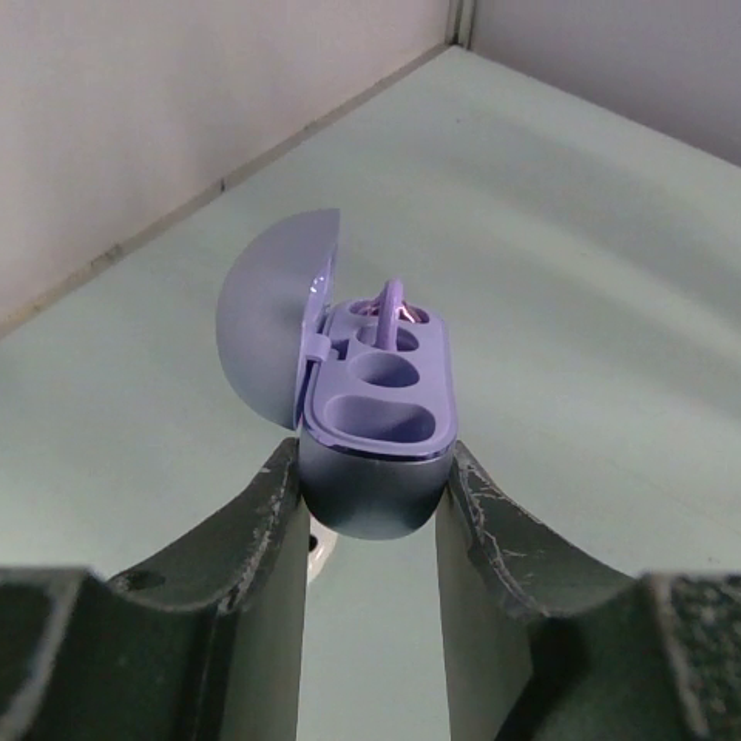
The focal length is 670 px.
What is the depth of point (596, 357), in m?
0.545
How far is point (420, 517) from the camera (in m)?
0.100
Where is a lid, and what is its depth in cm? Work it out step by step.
Position in the image: (275, 294)
Opposite edges: (216, 309), (321, 319)
Span in pixels = sqrt((321 - 216)^2 + (319 - 309)^2) = 105 px
True span: about 1.8 cm
Distance from the camera = focal length * true span / span in pixels = 670 * 1.8 / 105 = 11.5 cm
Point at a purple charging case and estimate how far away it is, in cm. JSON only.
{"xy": [340, 369], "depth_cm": 12.4}
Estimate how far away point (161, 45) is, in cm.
53.2
